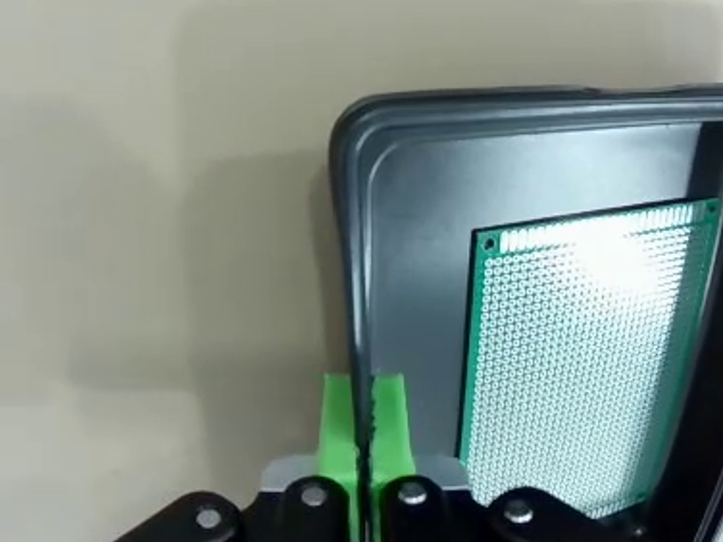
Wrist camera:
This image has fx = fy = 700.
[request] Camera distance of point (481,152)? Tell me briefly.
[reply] Around 14.0 centimetres.
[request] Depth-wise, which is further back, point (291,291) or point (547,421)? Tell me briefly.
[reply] Point (547,421) lies farther out.
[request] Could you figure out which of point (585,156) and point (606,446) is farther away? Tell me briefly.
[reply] Point (606,446).
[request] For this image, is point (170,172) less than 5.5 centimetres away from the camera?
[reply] no
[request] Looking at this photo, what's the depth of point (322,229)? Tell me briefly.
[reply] Maybe 14.9 centimetres.
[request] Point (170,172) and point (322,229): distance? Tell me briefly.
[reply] It's about 3.5 centimetres.
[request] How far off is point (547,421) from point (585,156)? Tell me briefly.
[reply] Best guess: 7.4 centimetres.
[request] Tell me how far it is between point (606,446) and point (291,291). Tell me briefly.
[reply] ~10.8 centimetres
